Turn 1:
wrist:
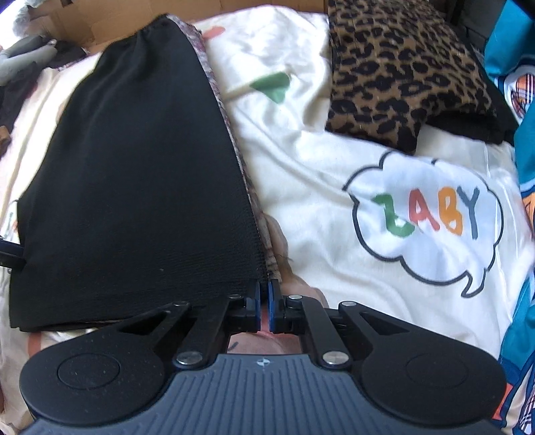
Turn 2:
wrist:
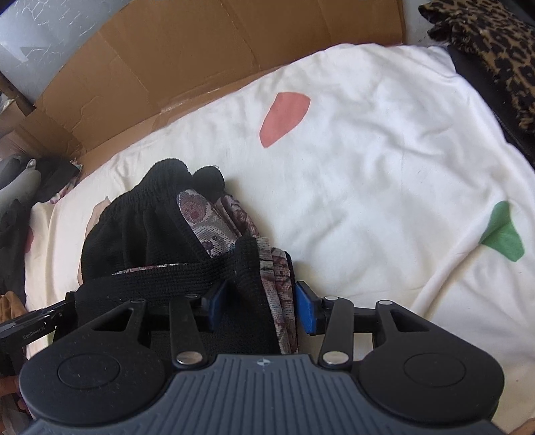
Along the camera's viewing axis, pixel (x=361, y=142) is 188 millimetres out.
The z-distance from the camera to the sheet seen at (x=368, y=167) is 178 millimetres.
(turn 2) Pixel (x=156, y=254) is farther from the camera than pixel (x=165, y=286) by 25 millimetres.
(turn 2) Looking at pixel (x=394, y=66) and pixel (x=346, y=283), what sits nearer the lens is pixel (x=346, y=283).
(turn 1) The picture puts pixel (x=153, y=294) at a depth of 155 millimetres.
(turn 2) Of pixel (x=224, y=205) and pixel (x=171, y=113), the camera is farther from pixel (x=171, y=113).
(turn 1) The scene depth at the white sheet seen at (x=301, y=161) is 212 millimetres.
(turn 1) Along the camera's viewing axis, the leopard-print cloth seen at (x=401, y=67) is 186 millimetres out.
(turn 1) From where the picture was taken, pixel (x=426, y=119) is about 190 millimetres away.
